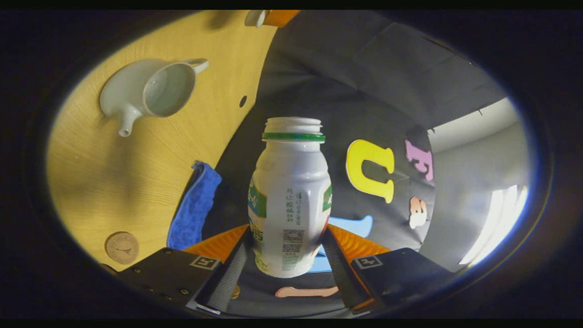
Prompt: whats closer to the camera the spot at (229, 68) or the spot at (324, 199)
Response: the spot at (324, 199)

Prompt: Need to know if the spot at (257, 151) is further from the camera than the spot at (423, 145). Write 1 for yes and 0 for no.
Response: 0

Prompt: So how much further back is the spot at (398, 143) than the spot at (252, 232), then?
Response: 51.1 centimeters

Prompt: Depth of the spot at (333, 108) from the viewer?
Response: 58.3 centimeters

